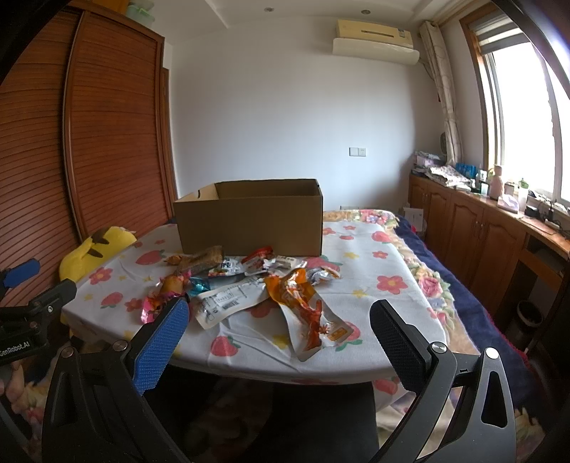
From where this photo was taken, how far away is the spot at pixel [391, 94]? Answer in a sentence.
Seen from the camera, the spot at pixel [391, 94] lies at a depth of 161.2 centimeters.
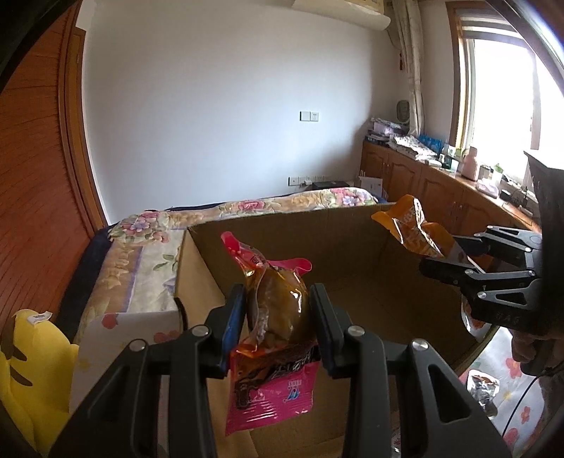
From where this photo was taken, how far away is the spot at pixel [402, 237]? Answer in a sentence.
Seen from the camera, the spot at pixel [402, 237] lies at a depth of 16.7 centimeters.
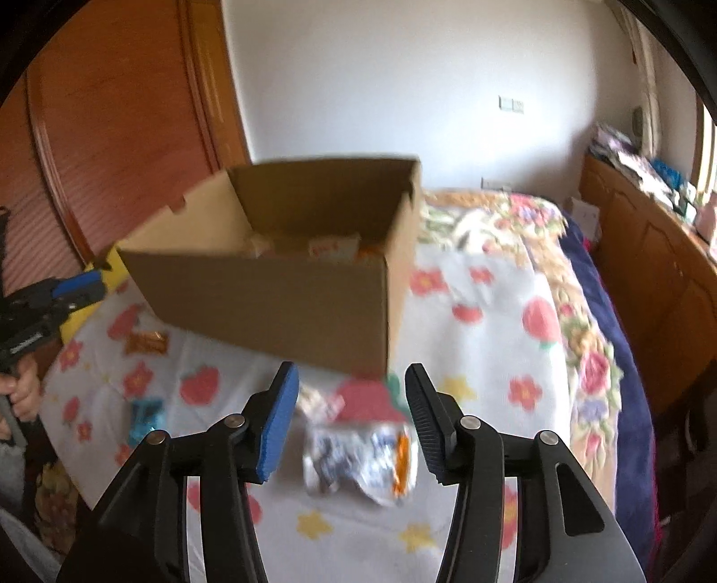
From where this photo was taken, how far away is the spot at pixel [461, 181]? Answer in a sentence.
Seen from the camera, the spot at pixel [461, 181] lies at a depth of 165.9 centimeters.
